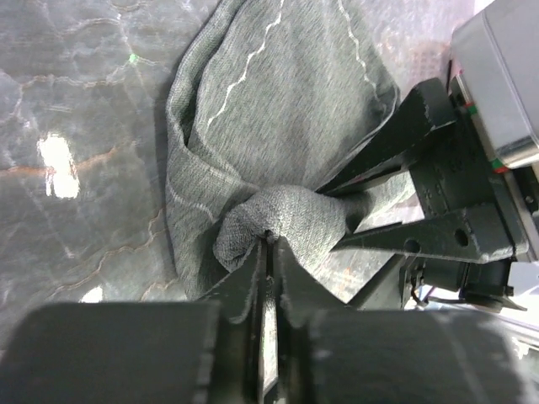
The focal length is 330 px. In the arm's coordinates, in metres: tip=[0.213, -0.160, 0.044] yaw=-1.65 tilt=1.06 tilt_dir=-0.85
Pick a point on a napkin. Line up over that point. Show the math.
Napkin: pixel (278, 109)
Going straight down, the gripper lands at: (220, 231)
Offset right in the picture ≈ 0.055 m
Offset up in the picture ≈ 0.064 m
Picture right, in the arm's axes = (cos(yaw), sin(yaw)) = (cos(-1.65), sin(-1.65)) = (-0.079, -0.997)
Picture up, in the arm's axes = (-sin(yaw), cos(yaw)) = (0.997, -0.079)
Move = offset right × picture right + offset up × picture up = 0.055 × (-0.079, -0.997) + 0.064 × (0.997, -0.079) = (0.059, -0.060) m
Target = tip + move = (0.213, -0.160) + (0.059, -0.060) = (0.272, -0.220) m
Length of the move = √(0.059² + (-0.060)²) = 0.084 m
Lined up already (within 0.02 m)? 0.084 ≥ 0.02, so no
